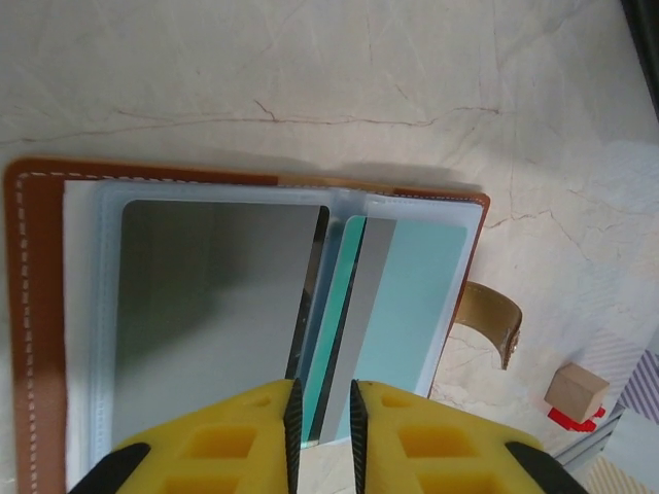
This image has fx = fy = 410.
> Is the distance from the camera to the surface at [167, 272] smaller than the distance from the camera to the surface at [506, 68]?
Yes.
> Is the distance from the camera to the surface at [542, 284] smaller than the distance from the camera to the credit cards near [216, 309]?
No.
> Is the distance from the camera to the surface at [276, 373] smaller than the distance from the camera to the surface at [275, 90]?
No.
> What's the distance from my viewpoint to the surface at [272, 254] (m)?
0.107 m.
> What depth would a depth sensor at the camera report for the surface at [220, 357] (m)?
0.109 m.
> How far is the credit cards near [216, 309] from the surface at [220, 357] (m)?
0.015 m.
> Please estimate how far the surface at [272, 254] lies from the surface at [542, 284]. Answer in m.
0.199 m.
